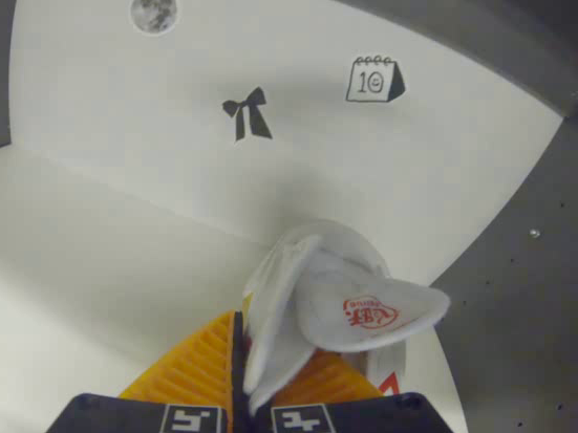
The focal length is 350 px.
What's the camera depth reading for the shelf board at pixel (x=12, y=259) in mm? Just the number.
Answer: 163
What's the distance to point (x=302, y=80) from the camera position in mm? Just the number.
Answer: 194
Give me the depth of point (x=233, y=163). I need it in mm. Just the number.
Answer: 240
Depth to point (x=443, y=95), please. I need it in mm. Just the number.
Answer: 190
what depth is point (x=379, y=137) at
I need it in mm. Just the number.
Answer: 215
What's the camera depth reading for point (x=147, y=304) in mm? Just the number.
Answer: 192
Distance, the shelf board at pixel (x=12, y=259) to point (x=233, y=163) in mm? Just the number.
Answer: 178
